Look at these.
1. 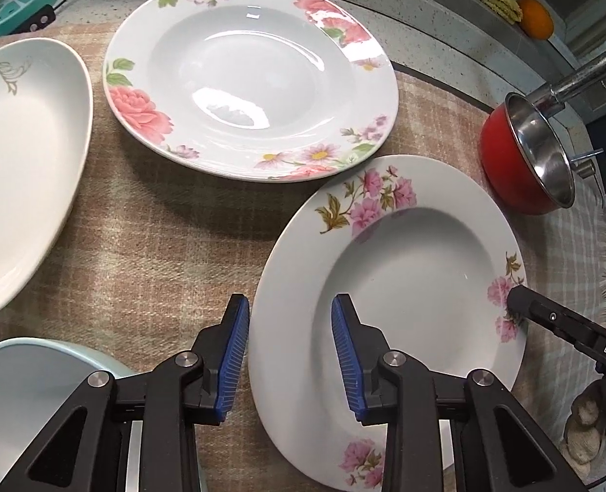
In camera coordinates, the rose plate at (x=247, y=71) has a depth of 17.0 cm.
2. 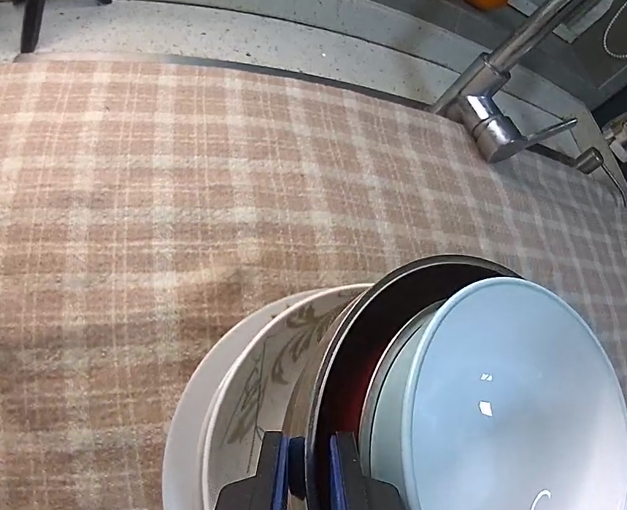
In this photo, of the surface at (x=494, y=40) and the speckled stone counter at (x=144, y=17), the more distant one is the surface at (x=494, y=40).
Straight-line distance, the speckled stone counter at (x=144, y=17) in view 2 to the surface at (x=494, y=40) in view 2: 41.7 cm.
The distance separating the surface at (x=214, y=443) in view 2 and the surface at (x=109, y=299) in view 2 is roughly 9.9 cm.
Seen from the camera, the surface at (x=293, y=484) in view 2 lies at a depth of 10.9 cm.
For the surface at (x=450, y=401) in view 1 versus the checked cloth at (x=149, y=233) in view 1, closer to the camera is the surface at (x=450, y=401) in view 1.
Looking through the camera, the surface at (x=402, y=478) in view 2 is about 9.3 cm away.
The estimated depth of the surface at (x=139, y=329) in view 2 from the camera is 20.9 cm.
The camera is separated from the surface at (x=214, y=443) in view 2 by 15.4 cm.
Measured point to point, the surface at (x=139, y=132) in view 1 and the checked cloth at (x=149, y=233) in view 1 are 5.1 cm apart.
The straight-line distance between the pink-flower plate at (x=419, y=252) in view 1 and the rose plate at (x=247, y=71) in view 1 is 15.9 cm.
